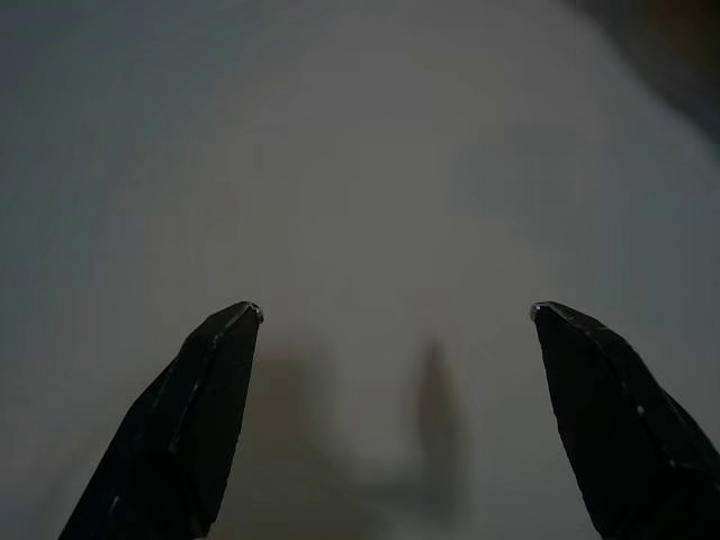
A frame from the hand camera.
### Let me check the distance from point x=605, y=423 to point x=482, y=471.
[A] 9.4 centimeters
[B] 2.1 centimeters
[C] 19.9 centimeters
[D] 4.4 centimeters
A

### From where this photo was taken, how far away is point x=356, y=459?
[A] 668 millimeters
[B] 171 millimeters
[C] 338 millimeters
B

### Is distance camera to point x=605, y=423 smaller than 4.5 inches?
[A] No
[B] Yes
B

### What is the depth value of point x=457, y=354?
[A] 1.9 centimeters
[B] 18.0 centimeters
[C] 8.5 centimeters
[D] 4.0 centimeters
B

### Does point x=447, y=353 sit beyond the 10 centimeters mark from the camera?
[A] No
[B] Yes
B

